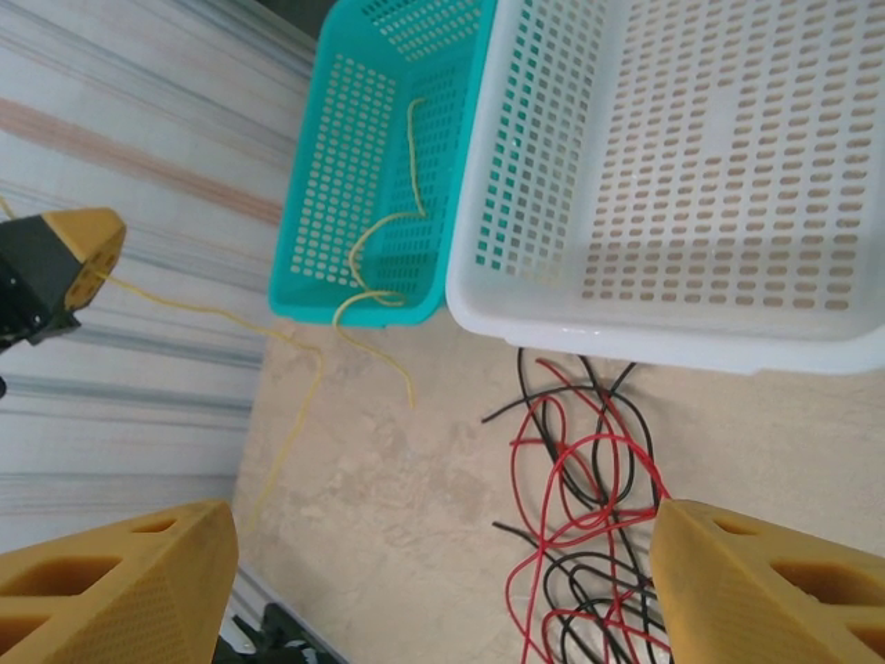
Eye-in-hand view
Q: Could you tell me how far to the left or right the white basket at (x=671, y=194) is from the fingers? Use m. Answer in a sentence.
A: The lateral move that lines the hand up with the white basket is 0.159 m right.
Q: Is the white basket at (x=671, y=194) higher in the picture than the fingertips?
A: Yes.
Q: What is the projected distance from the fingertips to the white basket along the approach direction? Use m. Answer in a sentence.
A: The axial distance from the jaws to the white basket is 0.318 m.
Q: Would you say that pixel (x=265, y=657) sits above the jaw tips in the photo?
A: No.
